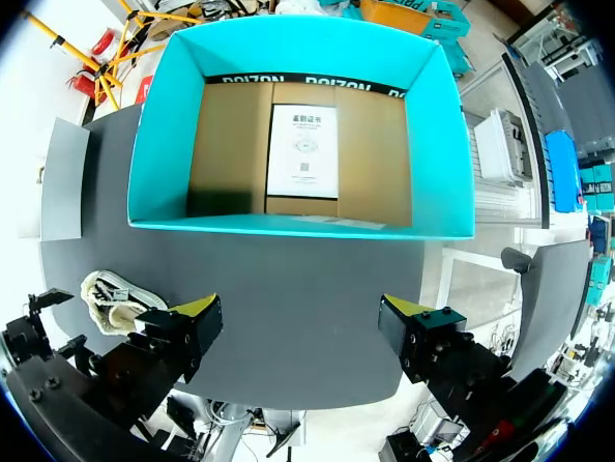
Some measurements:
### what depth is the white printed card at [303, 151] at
I'd say 342 mm.

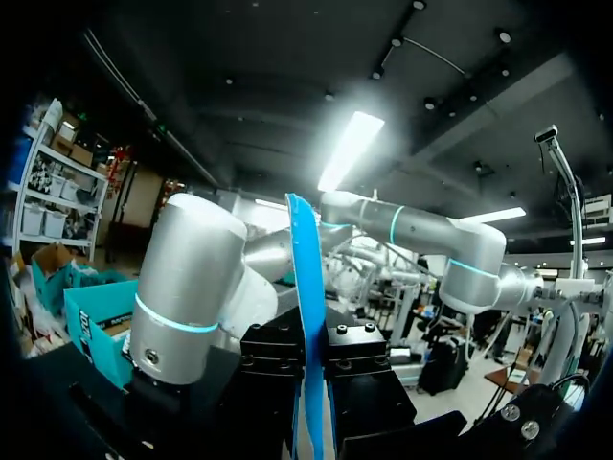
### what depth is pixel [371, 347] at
I'd say 78 mm.

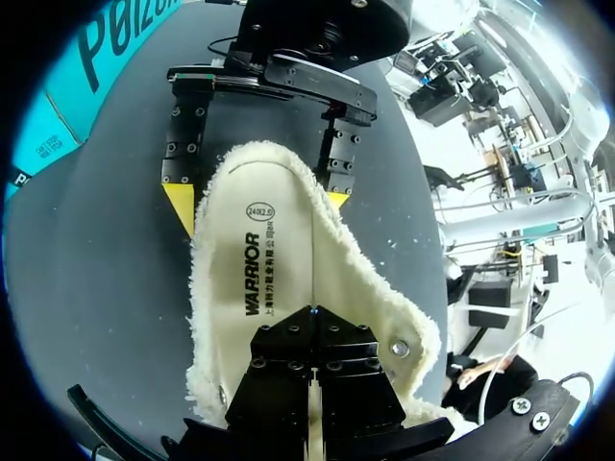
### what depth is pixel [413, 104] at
I'd say 1526 mm.

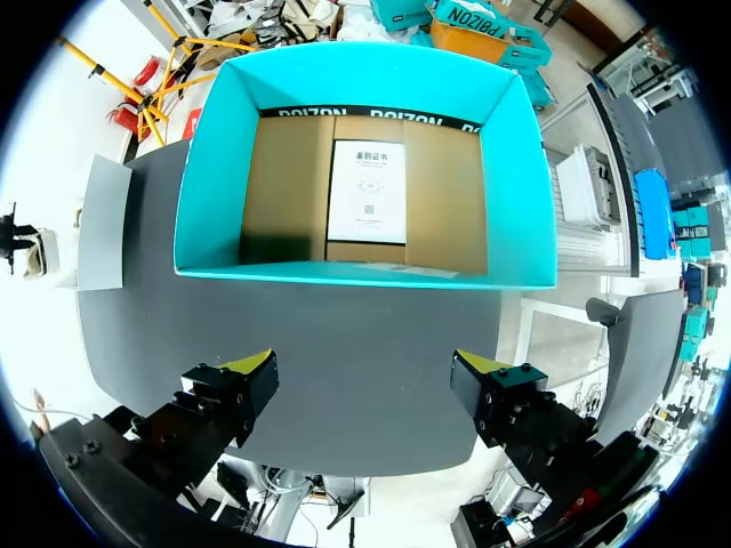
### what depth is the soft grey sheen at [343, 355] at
I'd say 351 mm.

